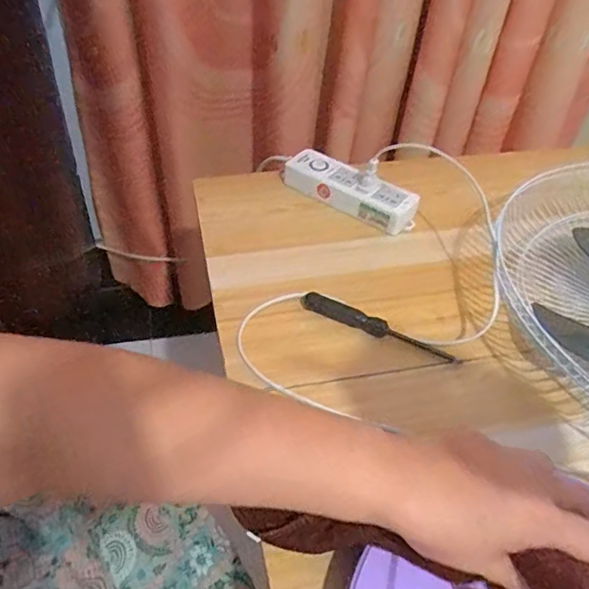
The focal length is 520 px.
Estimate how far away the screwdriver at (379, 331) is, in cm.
51.0
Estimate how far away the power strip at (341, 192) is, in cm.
63.9
